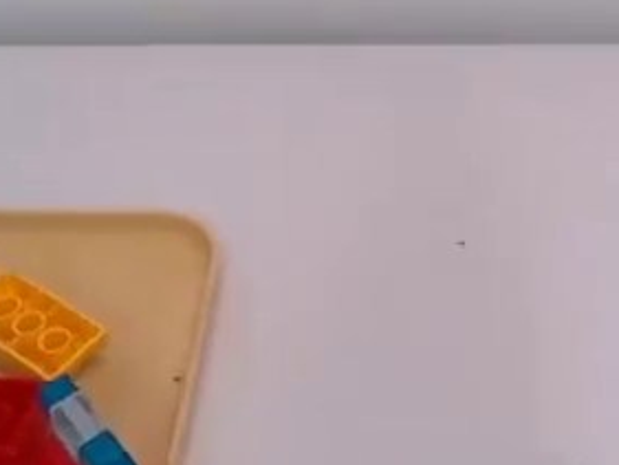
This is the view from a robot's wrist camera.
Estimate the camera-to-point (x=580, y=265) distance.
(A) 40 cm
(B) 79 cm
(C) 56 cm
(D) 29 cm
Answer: A
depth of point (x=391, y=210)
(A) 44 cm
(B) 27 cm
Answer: A
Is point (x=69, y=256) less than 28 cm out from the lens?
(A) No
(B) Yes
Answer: A
